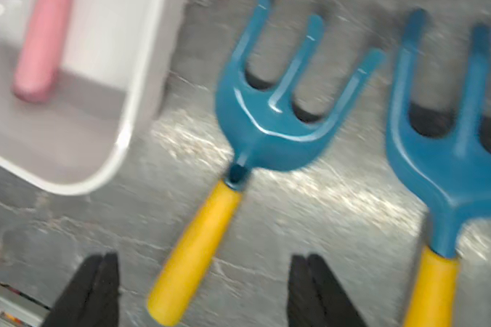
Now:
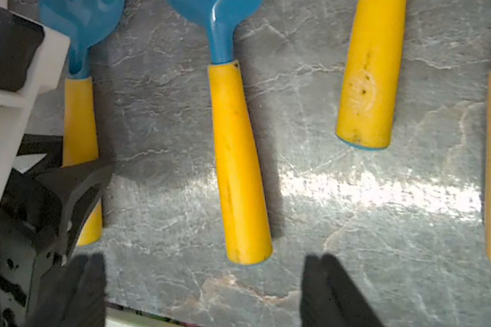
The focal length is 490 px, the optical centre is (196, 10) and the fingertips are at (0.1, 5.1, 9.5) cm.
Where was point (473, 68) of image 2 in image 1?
out of view
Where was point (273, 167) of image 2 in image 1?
out of view
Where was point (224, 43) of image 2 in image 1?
[451, 233]
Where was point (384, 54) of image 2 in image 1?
out of view
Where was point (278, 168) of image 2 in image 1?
out of view
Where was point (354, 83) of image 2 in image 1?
out of view
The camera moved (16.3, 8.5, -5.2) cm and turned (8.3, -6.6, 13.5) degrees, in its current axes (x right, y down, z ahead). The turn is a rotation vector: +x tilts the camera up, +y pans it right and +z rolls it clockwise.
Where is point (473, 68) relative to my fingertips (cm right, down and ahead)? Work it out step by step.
Same point in image 1: out of view, so can't triangulate
Estimated depth ≈ 22.7 cm
Right of the camera ≈ 12.8 cm
Down from the camera ≈ 2.5 cm
Offset = (right, down, depth) - fingertips = (12.8, 2.5, 22.7) - (0.1, 5.1, 9.5) = (12.7, -2.6, 13.2) cm
Between the fingers? no
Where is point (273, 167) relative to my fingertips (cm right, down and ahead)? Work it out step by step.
Same point in image 1: out of view, so can't triangulate
Estimated depth ≈ 27.4 cm
Right of the camera ≈ 4.3 cm
Down from the camera ≈ 8.2 cm
Offset = (right, down, depth) - fingertips = (4.3, 8.2, 27.4) - (0.1, 5.1, 9.5) = (4.2, 3.1, 17.9) cm
Between the fingers? no
